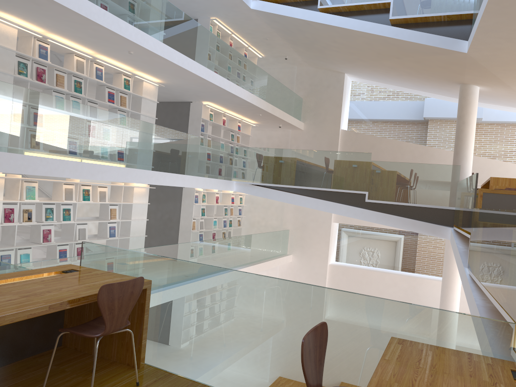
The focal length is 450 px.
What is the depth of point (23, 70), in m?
6.258
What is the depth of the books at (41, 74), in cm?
655.6
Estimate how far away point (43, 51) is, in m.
6.535
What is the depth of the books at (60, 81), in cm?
687.3
